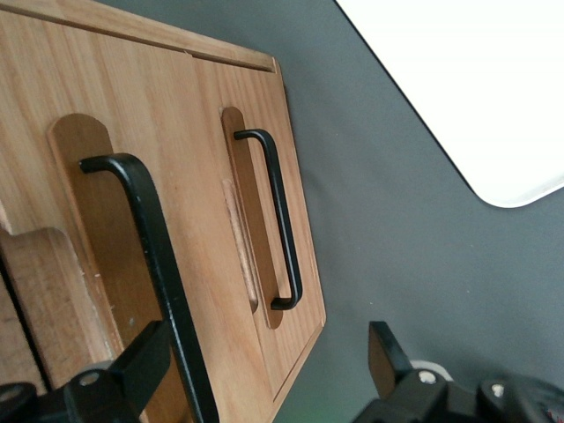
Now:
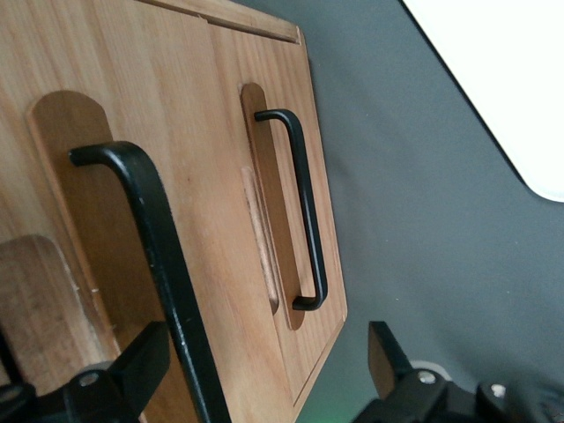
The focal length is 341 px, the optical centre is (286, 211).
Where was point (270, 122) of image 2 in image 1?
[248, 140]
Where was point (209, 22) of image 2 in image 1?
[193, 56]
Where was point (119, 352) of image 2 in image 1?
[116, 330]
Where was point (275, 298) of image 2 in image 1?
[254, 298]
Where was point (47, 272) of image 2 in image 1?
[58, 260]
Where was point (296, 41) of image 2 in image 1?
[272, 70]
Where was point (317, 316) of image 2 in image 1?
[295, 318]
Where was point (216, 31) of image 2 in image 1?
[200, 63]
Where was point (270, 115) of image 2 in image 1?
[248, 134]
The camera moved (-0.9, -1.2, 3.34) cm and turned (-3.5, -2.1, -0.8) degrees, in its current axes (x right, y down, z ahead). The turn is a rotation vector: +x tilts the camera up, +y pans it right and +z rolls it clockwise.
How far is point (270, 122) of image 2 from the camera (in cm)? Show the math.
In image 1: (248, 140)
Lens distortion: small
Corrected for the turn = (248, 140) rotated by (3.5, 2.1, 0.8) degrees = (261, 118)
Shift in x = 261 − 270 = -9 px, too small to triangulate
Estimated depth ≈ 27.4 cm
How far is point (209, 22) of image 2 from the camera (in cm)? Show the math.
In image 1: (193, 56)
Lens distortion: small
Corrected for the turn = (193, 56) rotated by (3.5, 2.1, 0.8) degrees = (206, 30)
Shift in y = 30 − 22 = 8 px, too small to triangulate
Estimated depth ≈ 22.1 cm
